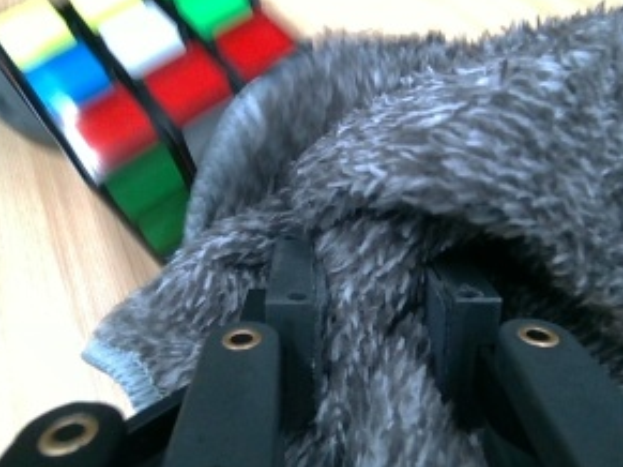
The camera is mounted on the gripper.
Which object has the greater depth, the cloth near <467, 187> or the cube near <135, 91>? Answer in a sentence.
Answer:
I'd go with the cube.
Would you say the spot at pixel <446, 161> lies more than 5 cm from where the camera is?
Answer:
Yes
Report the depth value at the spot at pixel <354, 326>. (in centimeters) Tell me briefly.
Answer:
7.9 cm or so.
what depth is the spot at pixel <576, 270> at
(in centimeters) Tell me briefly.
Answer:
Depth: 7.4 cm.
